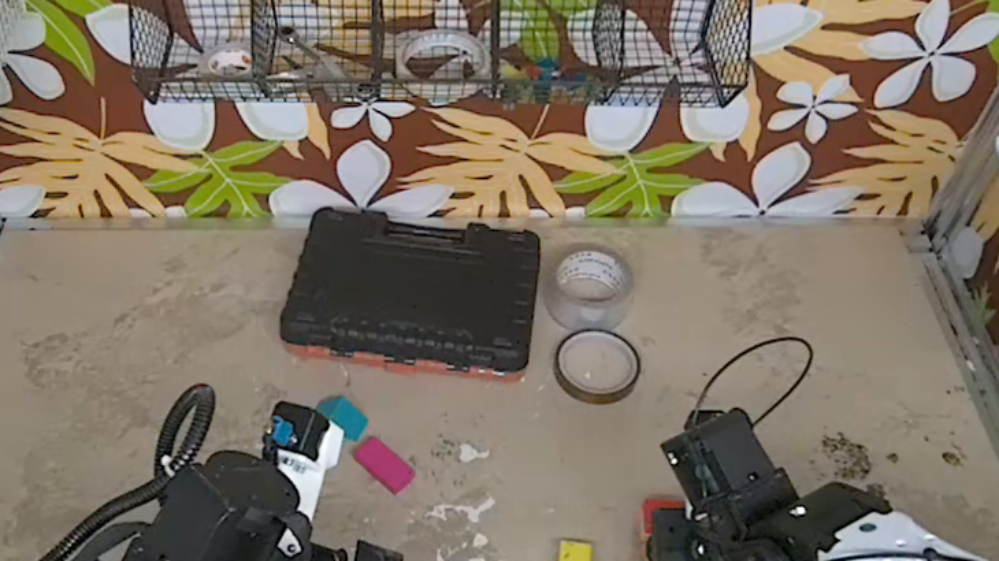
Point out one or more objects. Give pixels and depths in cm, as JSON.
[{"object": "magenta block", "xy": [390, 470], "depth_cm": 101.0}, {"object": "clear tape roll", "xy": [589, 286], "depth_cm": 116.5}, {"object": "black tool case", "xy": [364, 286], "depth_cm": 111.0}, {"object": "brown tape roll", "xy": [580, 397], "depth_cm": 107.0}]
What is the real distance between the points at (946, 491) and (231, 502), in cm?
79.5
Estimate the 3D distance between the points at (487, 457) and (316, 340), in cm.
21.8
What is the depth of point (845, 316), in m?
1.15
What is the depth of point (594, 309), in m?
1.11
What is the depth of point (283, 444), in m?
0.63
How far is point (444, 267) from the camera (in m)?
1.13
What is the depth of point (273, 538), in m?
0.54
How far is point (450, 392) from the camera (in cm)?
106.9
